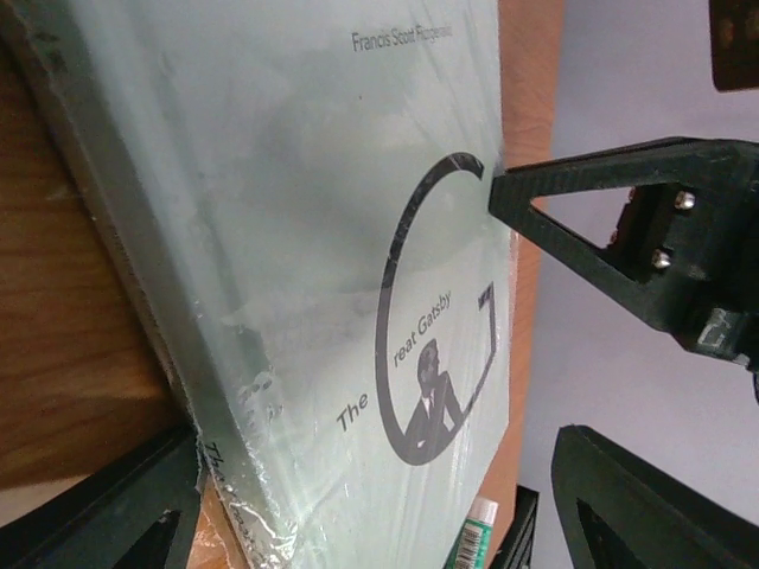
Suppose the book at pixel (297,237) gets towed away from the glue stick at pixel (477,531). Which side of the book at pixel (297,237) is at the front, right or left?
left
Is it false that the glue stick at pixel (477,531) is closer to the camera than the book at pixel (297,237)?
yes
A vertical line sweeps across the photo from left to right. Which does it reach last, the book at pixel (297,237) or the glue stick at pixel (477,531)?
the glue stick
Pulled directly away from the camera, would the glue stick at pixel (477,531) lead the way ahead of the book at pixel (297,237)?
yes
